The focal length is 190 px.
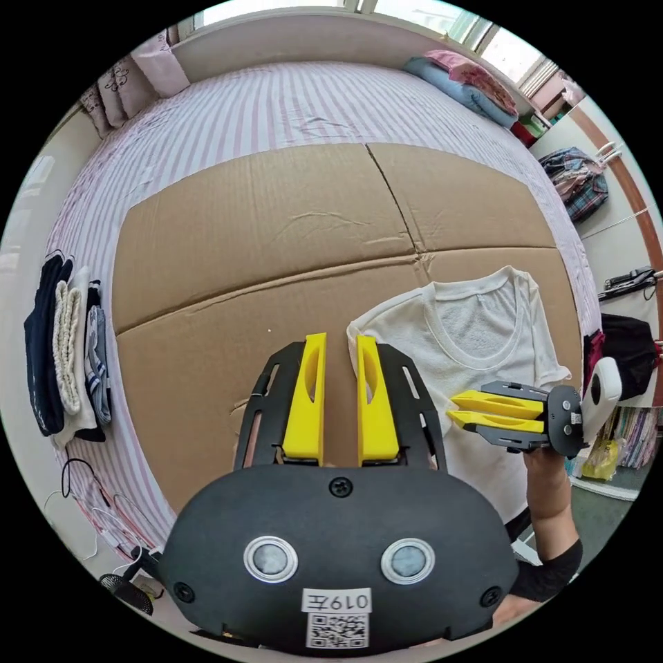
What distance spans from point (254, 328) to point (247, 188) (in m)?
0.28

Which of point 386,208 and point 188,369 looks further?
point 386,208

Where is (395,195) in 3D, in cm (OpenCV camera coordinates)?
(13.2, -28.6, 34.1)

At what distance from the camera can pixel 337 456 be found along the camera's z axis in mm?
283

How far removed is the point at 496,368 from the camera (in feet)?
1.08

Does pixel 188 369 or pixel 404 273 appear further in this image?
pixel 404 273

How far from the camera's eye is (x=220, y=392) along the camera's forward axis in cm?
27.1

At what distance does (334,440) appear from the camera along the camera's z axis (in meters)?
0.29

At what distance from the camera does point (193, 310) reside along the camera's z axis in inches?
10.89

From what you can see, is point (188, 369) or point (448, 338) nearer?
point (188, 369)

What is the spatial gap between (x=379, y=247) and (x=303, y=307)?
0.17 metres

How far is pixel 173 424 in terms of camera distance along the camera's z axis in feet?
0.82

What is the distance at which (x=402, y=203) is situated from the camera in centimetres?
34.2

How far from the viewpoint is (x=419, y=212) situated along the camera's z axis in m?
0.35

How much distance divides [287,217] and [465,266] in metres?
0.38

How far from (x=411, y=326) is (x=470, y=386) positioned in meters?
0.18

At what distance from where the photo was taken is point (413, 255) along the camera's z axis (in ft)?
1.10

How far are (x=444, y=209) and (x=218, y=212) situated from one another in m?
0.48

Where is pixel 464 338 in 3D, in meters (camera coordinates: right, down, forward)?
(0.260, 0.012, 0.327)

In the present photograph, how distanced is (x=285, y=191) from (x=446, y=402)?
1.621 feet

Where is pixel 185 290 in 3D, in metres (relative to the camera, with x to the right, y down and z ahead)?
(-0.251, -0.073, 0.277)
